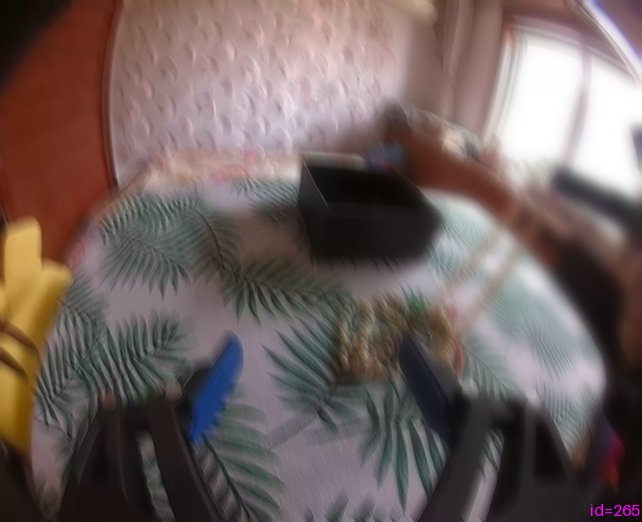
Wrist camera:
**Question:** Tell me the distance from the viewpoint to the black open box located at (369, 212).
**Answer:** Along the camera's viewing axis, the black open box located at (369, 212) is 19.8 cm out.

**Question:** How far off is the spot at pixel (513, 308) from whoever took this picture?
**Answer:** The estimated depth of the spot at pixel (513, 308) from the camera is 22.7 cm.

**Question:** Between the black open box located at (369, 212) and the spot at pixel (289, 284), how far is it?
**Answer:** Between the spot at pixel (289, 284) and the black open box located at (369, 212), the distance is 8.9 cm.

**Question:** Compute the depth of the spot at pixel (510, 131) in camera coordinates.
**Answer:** From the look of it, the spot at pixel (510, 131) is 129.1 cm from the camera.

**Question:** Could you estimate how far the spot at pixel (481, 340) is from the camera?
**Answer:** Measured from the camera, the spot at pixel (481, 340) is 18.7 cm away.

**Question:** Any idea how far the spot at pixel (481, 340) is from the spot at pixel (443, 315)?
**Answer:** In the real scene, the spot at pixel (481, 340) and the spot at pixel (443, 315) are separated by 4.9 cm, point to point.

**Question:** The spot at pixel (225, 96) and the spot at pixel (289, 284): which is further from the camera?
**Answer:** Of the spot at pixel (225, 96) and the spot at pixel (289, 284), the one sitting further away is the spot at pixel (225, 96).

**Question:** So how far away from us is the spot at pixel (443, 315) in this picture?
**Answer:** Looking through the camera, the spot at pixel (443, 315) is about 19.5 cm away.

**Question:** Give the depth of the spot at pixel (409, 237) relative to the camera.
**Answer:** The distance between the camera and the spot at pixel (409, 237) comes out to 22.8 cm.

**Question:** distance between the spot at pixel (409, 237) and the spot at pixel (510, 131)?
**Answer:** In the real scene, the spot at pixel (409, 237) and the spot at pixel (510, 131) are separated by 211.0 cm, point to point.

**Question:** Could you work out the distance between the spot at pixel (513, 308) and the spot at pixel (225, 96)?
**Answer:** distance from the spot at pixel (513, 308) to the spot at pixel (225, 96) is roughly 209.6 cm

